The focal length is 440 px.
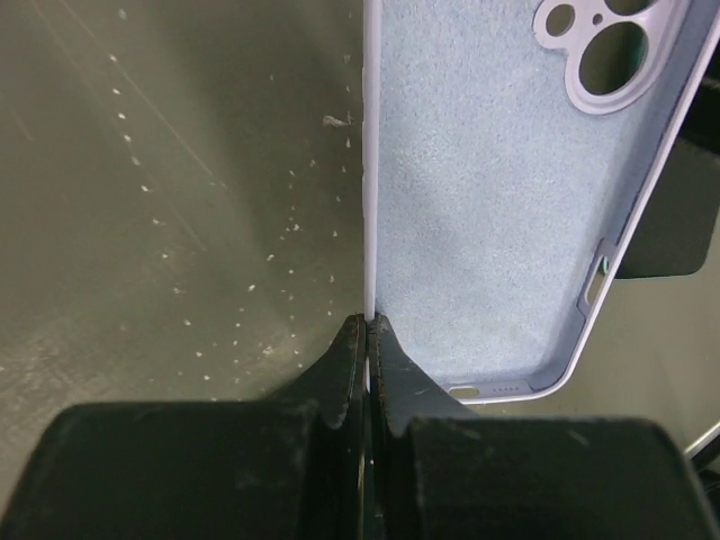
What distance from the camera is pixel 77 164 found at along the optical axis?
0.165 metres

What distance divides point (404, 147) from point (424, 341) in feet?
0.234

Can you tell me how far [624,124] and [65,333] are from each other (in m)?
0.210

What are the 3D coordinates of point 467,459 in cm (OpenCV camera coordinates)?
(0.7, 1.4, 3.1)

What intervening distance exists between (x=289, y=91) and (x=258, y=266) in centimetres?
7.5

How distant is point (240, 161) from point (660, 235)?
235 mm

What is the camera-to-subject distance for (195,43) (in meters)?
0.168

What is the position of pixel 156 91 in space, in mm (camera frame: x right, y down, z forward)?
(-80, -69, 168)

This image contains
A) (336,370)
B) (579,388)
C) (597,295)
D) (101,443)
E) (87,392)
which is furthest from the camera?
(579,388)

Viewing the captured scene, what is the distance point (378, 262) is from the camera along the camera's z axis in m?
0.136

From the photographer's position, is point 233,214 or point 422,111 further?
point 233,214

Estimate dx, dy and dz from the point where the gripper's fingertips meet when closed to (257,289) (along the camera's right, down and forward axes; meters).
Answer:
(-0.049, -0.011, 0.046)

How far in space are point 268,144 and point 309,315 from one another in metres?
0.078

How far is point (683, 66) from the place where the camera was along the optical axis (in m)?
0.104

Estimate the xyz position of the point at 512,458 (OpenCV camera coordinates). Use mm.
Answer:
(11, 13, 31)

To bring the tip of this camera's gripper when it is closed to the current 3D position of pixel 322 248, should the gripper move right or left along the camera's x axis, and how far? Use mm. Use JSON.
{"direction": "left", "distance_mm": 21}

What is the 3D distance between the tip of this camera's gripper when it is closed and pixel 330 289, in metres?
0.060

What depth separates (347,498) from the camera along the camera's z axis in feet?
0.205

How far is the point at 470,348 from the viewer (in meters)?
0.161

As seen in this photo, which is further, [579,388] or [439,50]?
[579,388]

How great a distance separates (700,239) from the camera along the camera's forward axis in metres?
0.264

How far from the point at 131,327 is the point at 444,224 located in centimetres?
13.8

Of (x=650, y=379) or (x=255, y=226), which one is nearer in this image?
(x=255, y=226)

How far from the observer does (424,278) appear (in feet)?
0.463

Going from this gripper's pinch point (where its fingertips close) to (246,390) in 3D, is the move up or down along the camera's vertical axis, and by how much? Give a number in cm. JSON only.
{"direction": "down", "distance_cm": 3.7}

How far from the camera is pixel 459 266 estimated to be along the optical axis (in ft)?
0.458

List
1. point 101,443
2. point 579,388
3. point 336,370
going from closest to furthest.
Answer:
point 101,443
point 336,370
point 579,388
